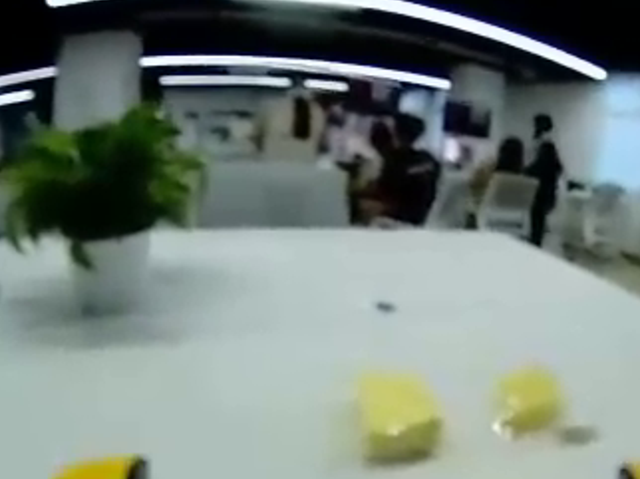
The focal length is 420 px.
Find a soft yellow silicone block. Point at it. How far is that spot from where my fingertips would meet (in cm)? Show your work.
Where the fingertips would meet: at (374, 433), depth ≈ 12.4 cm
Soft yellow silicone block: at (398, 414), depth ≈ 36.7 cm
Forward = object depth - fingertip depth = 36.7 - 12.4 = 24.3 cm
Right of the fingertips ≈ 1.7 cm
Down from the fingertips ≈ 7.9 cm
Distance = sqrt(forward^2 + right^2 + down^2) = sqrt(24.3^2 + 1.7^2 + 7.9^2) = 25.6 cm
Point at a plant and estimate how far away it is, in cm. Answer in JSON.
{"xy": [98, 181], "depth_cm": 46.2}
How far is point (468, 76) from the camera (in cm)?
545.4
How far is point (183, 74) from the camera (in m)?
4.48
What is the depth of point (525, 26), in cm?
391.2
